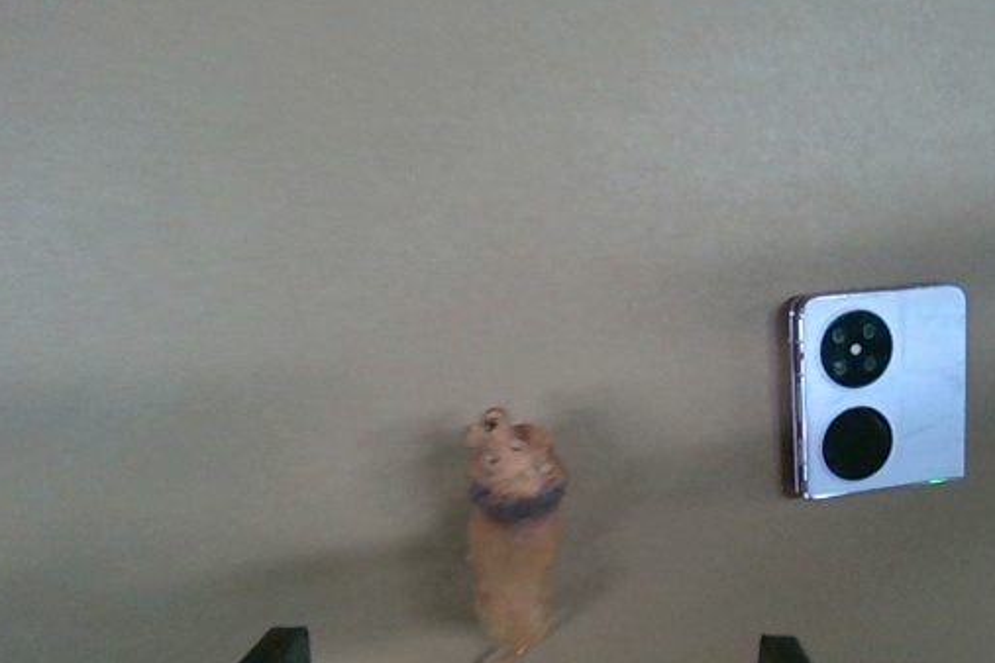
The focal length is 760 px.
the lion statue @ <509, 542> grip opening	1.3 in
